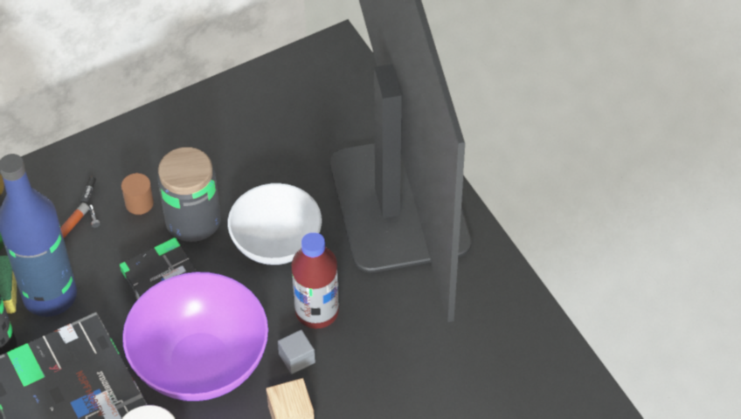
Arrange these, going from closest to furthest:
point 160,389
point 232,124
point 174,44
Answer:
point 160,389, point 232,124, point 174,44

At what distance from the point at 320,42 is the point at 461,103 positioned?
99.1 cm

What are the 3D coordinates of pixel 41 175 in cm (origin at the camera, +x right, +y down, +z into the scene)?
(-48.1, -5.0, 247.4)

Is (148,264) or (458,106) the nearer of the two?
(148,264)

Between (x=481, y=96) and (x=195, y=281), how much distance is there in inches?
55.53

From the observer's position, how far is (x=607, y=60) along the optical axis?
363.9cm

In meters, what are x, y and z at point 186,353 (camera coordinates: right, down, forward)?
(-0.249, 0.196, 2.291)

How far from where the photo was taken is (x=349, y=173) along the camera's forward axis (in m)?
2.460

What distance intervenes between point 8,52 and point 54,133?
0.226 m

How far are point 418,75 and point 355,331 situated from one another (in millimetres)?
439

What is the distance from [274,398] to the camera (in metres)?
2.199

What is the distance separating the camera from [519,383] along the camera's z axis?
2266 millimetres

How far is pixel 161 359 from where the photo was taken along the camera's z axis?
228.3 cm

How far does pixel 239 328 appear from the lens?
229.9 centimetres

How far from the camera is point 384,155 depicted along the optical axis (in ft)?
7.524

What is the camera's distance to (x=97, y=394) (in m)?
2.197

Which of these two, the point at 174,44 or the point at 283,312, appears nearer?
the point at 283,312

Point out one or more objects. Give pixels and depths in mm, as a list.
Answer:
- bottle (315,283): 2226 mm
